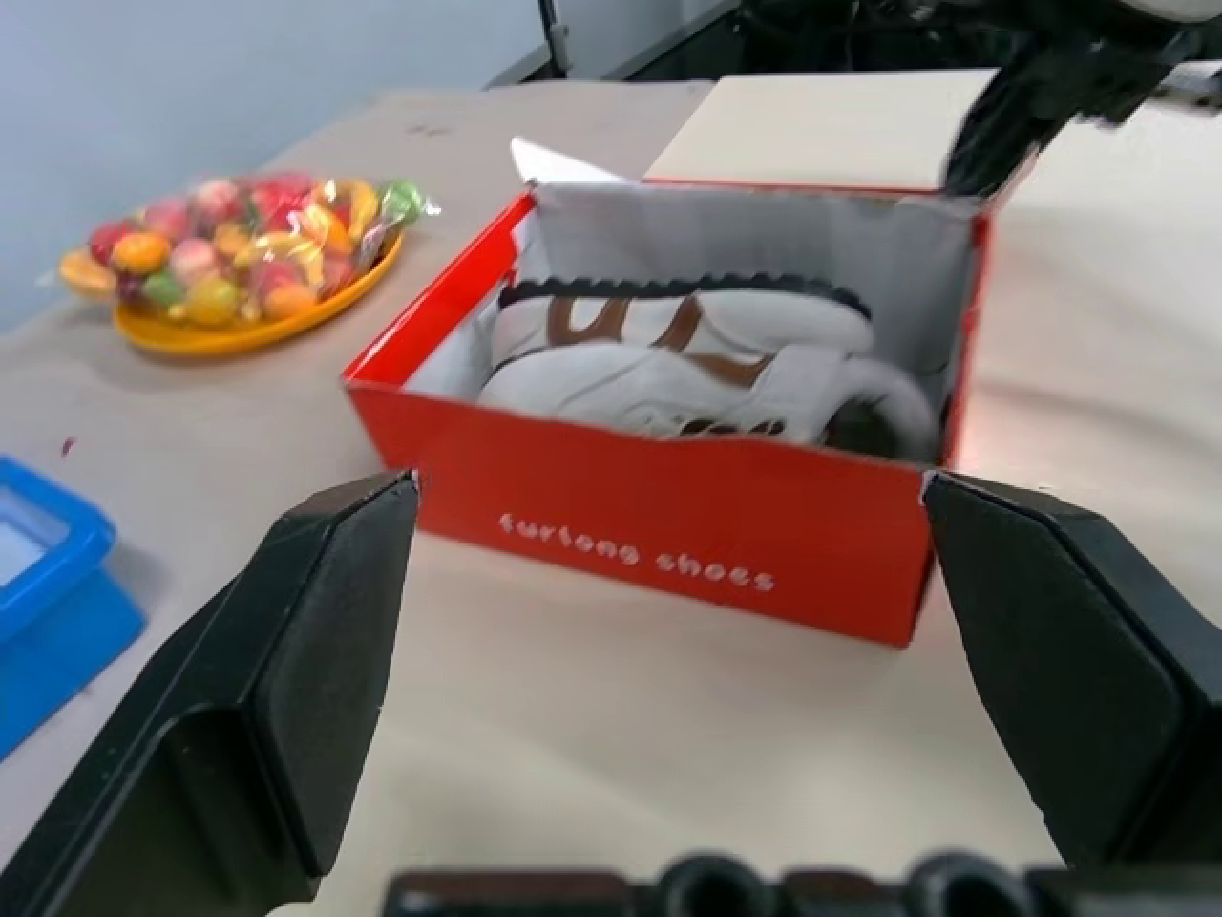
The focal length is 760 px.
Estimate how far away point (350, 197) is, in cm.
47.0
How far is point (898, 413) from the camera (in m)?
0.238
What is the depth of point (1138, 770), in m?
0.063
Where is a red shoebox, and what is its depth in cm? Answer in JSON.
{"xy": [787, 545], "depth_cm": 22.7}
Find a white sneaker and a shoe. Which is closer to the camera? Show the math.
White sneaker: pixel (787, 392), depth ≈ 23.7 cm
Shoe: pixel (715, 319), depth ≈ 29.1 cm
Depths: 23.7 < 29.1
Closer to the camera: white sneaker
